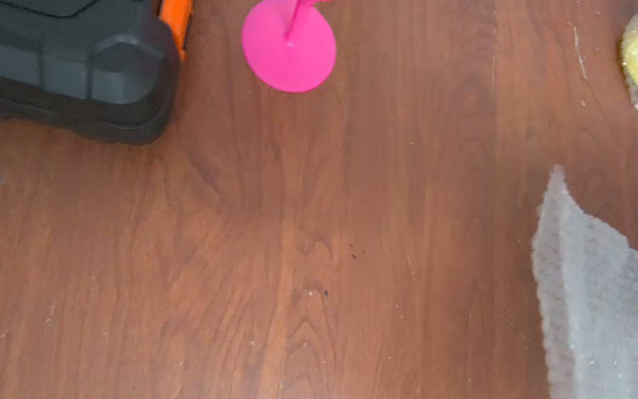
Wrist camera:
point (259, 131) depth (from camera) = 11 inches
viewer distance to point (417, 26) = 14 inches
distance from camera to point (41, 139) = 10 inches
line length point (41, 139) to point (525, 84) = 15 inches
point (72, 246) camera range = 9 inches
